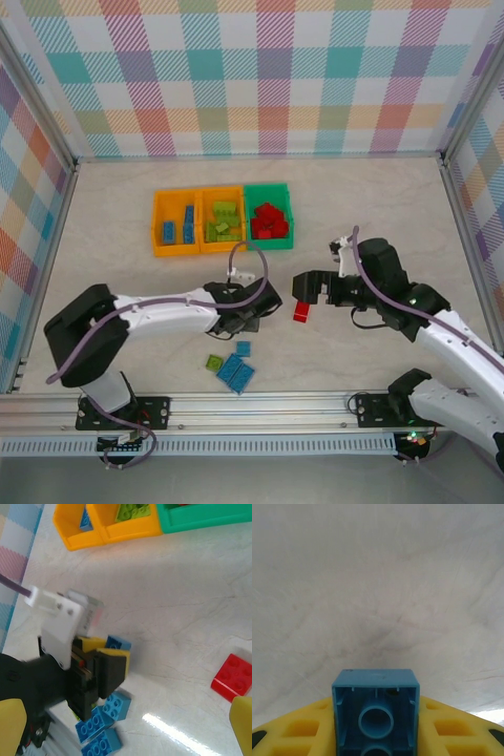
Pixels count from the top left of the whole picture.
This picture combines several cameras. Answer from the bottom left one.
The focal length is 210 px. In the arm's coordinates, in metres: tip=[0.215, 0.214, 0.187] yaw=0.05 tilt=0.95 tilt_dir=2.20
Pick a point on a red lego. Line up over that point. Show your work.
Red lego: pixel (236, 674)
Where the gripper would land: (223, 697)
Error right in the image ≈ 0.017 m
Error up in the image ≈ 0.022 m
Image right, in the arm's axes = (cos(yaw), sin(yaw)) = (cos(0.05), sin(0.05)) = (0.999, 0.050)
Image up, in the arm's axes = (-sin(yaw), cos(yaw)) = (-0.050, 0.999)
Move = error right × image right + error up × image up = 0.017 × (0.999, 0.050) + 0.022 × (-0.050, 0.999) = (0.016, 0.023) m
Goal = tip + move = (0.215, 0.214) + (0.016, 0.023) = (0.231, 0.237) m
Distance to move = √(0.016² + 0.023²) = 0.028 m
Lined up before the move (within 0.02 m)? 0.028 ≥ 0.02, so no
